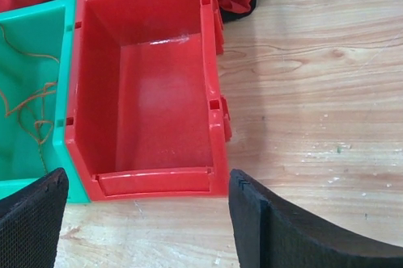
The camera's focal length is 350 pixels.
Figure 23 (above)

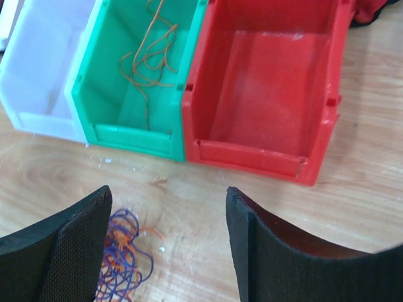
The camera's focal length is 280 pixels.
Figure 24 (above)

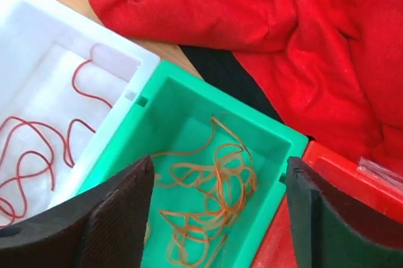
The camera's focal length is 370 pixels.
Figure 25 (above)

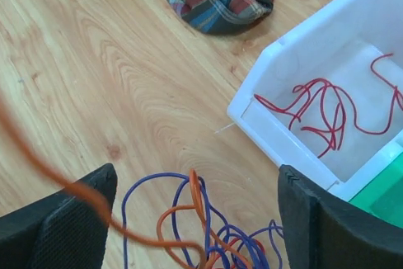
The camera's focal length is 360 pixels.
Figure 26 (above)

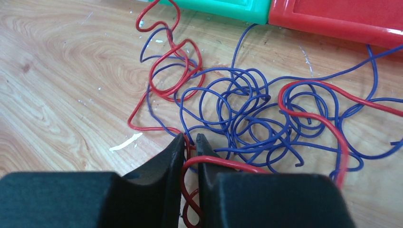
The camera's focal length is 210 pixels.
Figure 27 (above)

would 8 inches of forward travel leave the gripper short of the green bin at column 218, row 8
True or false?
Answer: False.
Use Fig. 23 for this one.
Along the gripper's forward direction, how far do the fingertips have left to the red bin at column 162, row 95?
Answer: Looks like 6.6 inches.
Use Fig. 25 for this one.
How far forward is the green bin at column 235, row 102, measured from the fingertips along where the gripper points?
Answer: Roughly 3.8 inches ahead of the tips.
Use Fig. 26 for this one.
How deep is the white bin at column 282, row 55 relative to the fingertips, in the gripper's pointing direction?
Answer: Approx. 5.5 inches.
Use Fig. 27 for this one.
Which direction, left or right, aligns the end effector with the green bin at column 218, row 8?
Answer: For the green bin at column 218, row 8, it's right.
